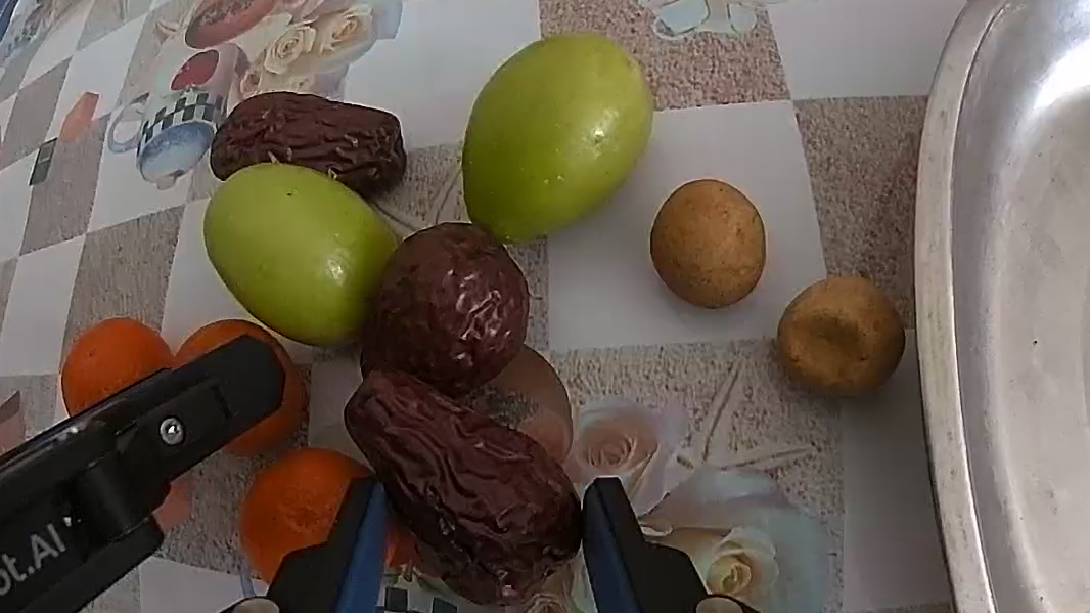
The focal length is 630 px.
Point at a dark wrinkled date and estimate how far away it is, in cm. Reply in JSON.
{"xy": [485, 501], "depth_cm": 11.3}
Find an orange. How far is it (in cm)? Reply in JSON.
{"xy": [116, 354], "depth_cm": 16.0}
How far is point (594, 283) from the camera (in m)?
0.144
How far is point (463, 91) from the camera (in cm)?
17.0
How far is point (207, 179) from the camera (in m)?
0.202
